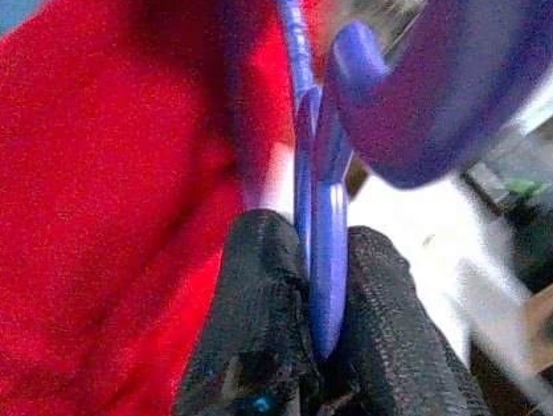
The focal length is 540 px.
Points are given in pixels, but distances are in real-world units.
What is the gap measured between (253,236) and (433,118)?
0.107 feet

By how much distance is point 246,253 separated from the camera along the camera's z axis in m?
0.075

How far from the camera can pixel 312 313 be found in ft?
0.224

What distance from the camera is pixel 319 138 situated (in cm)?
7.1

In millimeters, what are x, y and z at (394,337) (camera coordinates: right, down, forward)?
(14, 15, 63)

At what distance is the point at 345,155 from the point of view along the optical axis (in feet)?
0.225

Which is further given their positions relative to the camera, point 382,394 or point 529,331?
point 529,331

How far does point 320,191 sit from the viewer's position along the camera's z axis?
72 millimetres

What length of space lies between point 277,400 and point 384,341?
1.5 cm

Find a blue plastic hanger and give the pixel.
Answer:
[319,229]

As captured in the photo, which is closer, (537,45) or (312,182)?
(537,45)

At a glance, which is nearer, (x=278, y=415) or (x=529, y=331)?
(x=278, y=415)

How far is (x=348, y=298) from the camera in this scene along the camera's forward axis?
70 millimetres

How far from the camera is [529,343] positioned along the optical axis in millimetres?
833

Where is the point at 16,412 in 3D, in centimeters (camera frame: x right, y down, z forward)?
(-12.1, 9.5, 24.8)

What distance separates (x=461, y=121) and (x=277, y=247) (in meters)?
0.031

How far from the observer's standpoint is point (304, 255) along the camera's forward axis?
7.7 cm
